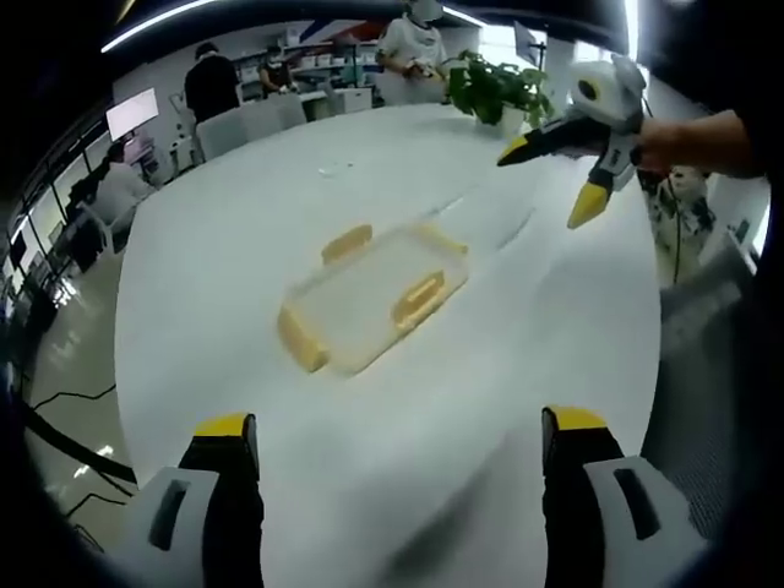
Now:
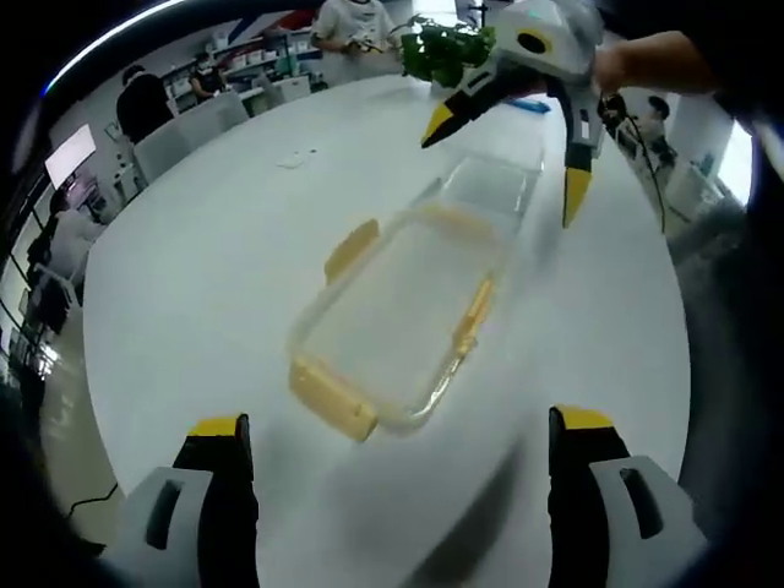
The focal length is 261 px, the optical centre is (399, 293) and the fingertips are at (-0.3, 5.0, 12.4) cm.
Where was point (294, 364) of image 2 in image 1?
[283, 310]
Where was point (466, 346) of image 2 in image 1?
[406, 324]
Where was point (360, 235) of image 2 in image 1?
[355, 235]
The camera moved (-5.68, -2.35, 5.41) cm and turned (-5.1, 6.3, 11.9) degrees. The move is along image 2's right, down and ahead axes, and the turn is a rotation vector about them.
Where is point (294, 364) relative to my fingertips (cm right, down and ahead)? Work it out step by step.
Same point in image 1: (283, 310)
Lens distortion: small
Without the rotation = (283, 310) rotated by (5.1, -6.3, -11.9) degrees = (252, 315)
Disparity in y = 315 - 364 = -49 px
Pixels from centre = 315 - 293 = 22 px
Depth = (focal length * move down - pixels from centre * move ahead) / disparity = (261 * (-2.35) - 22 * 5.41) / (-49) = (-613.35 - 119.02) / (-49) = -732.37 / (-49) = 14.9 cm
Right of the camera ~ -6.6 cm
Down from the camera ~ 4.4 cm
From the fingertips = (right, down, depth) - fingertips = (-6.6, 4.4, 14.9) - (-0.3, 5.0, 12.4) = (-6.3, -0.6, 2.5) cm
Between the fingers? no
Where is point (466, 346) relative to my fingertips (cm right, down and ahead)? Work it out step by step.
Same point in image 1: (406, 324)
Lens distortion: small
Without the rotation = (406, 324) rotated by (5.1, -6.3, -11.9) degrees = (381, 302)
Disparity in x = 381 - 466 = -85 px
Pixels from centre = 381 - 399 = -18 px
Depth = (focal length * move right - pixels from centre * move ahead) / disparity = (261 * (-5.68) - (-18) * 5.41) / (-85) = (-1482.48 - (-97.38)) / (-85) = -1385.1 / (-85) = 16.3 cm
Right of the camera ~ 4.3 cm
Down from the camera ~ 3.4 cm
From the fingertips = (right, down, depth) - fingertips = (4.3, 3.4, 16.3) - (-0.3, 5.0, 12.4) = (4.6, -1.6, 3.9) cm
Between the fingers? no
